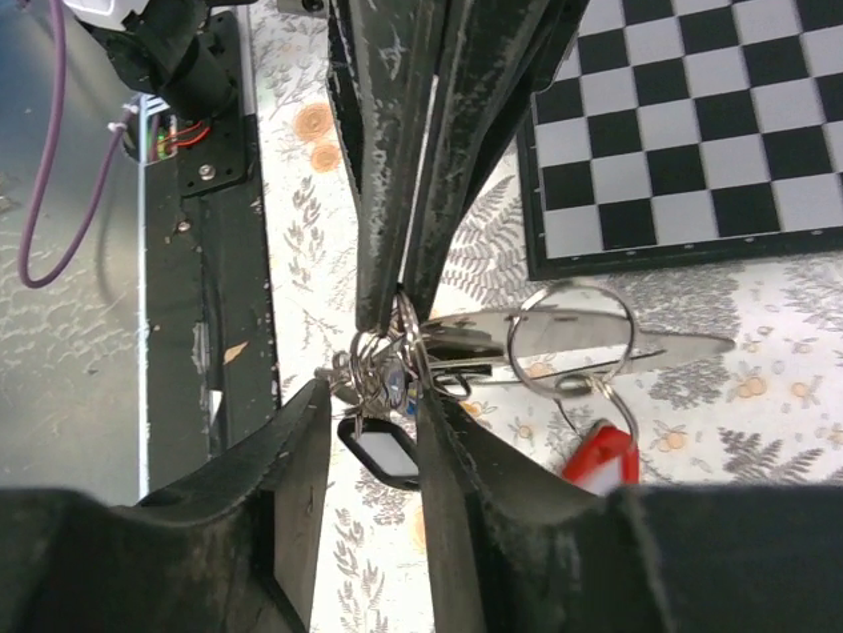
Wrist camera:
Query: Would at least one of these be false in the camera view: 'the red tag near (603,467) is left of the gripper', 'the gripper is right of the red tag near (603,467)'?
Result: yes
Query: If a perception system reported the red tag near (603,467)'s side relative to the gripper in the camera view without error, which side would it report, left or right?
Result: right
Query: Which way should the checkerboard near (729,139) be pushed to move it toward the nearest side edge of the photo, right or left?
Result: right
